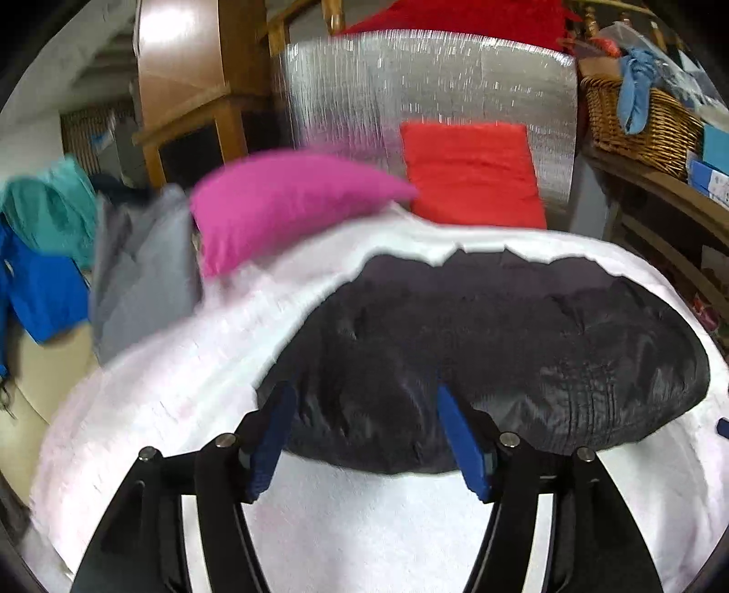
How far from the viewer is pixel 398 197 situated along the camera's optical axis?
1.541 ft

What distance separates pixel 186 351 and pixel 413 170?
0.702 meters

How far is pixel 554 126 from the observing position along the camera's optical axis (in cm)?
58.8

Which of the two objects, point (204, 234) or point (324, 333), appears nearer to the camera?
point (324, 333)

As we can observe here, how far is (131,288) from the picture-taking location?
0.413 meters

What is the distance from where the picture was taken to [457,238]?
543 millimetres

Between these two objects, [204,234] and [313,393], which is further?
[204,234]

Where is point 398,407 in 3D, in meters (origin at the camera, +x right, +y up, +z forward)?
(0.027, -0.073, 0.208)

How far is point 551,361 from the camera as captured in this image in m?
0.218

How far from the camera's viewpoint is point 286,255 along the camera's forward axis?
496 mm

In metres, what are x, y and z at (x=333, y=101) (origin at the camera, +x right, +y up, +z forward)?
(-0.093, 0.659, 0.691)

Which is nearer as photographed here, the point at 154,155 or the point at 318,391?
the point at 318,391

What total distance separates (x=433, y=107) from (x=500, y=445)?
91.3 cm

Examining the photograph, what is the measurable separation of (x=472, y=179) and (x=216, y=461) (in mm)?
778

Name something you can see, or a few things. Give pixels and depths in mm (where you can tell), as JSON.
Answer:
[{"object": "white patterned blanket", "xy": [173, 392], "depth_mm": 295}, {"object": "red cushion", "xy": [474, 174], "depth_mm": 644}, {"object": "black quilted jacket", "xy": [492, 347], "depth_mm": 248}, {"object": "wicker basket", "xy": [652, 126]}, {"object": "grey garment", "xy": [141, 274], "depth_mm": 431}, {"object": "pink pillow", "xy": [283, 201], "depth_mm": 393}]

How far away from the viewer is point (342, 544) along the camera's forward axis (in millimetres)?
162

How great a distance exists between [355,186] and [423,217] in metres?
0.287

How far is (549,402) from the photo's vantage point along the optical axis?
0.588 feet
